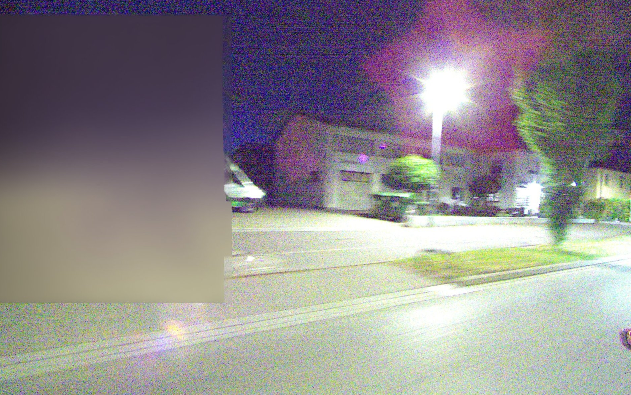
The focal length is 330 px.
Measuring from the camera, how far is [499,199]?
2970 cm

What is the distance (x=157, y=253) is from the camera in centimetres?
682

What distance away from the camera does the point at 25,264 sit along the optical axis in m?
5.73

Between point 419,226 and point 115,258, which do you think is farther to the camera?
point 419,226

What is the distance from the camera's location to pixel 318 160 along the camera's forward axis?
81.0ft

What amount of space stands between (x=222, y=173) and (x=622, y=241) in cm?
1609

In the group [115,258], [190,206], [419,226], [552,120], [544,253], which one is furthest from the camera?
[190,206]

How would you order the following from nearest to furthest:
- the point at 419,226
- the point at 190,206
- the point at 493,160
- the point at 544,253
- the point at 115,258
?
the point at 115,258 → the point at 544,253 → the point at 419,226 → the point at 190,206 → the point at 493,160

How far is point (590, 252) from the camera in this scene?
29.0 ft

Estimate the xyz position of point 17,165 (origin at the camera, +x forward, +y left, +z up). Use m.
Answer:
(8.44, 7.61, 0.78)

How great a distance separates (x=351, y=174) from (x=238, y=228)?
1561 cm

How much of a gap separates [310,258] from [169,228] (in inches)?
199

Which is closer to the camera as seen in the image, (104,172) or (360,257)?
(360,257)

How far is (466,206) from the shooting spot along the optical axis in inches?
1238

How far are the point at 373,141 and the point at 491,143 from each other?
1300 centimetres

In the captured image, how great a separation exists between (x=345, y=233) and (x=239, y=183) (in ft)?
25.0

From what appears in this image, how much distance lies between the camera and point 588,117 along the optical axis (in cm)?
848

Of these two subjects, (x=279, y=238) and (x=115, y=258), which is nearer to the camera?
(x=115, y=258)

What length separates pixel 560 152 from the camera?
31.0 ft

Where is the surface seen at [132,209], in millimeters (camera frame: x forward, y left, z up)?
(13408, 7478, -493)

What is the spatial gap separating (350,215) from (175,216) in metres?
8.65

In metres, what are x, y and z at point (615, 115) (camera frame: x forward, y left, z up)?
(8.45, -7.79, 2.05)

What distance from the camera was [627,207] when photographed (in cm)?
2892
